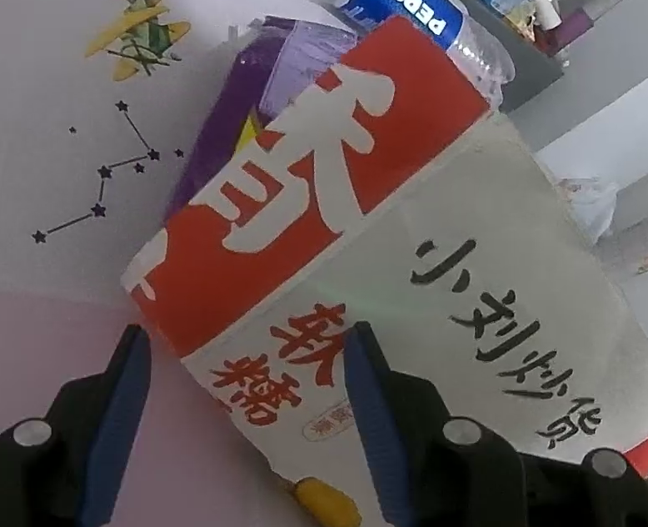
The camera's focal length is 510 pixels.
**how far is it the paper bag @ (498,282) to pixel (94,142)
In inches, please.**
6.4 inches

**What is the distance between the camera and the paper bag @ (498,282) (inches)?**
4.8 inches

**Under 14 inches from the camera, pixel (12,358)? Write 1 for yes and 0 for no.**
1

